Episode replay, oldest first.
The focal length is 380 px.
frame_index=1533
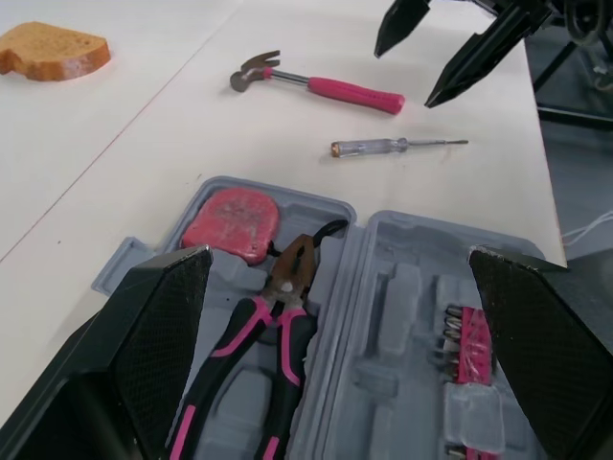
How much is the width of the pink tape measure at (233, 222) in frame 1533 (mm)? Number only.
59
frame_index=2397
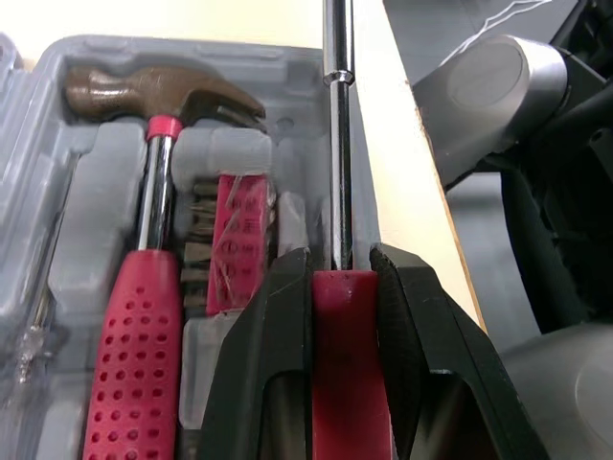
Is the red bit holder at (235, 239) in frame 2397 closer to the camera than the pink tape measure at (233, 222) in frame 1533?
Yes
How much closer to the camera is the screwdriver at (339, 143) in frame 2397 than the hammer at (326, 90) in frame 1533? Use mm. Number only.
290
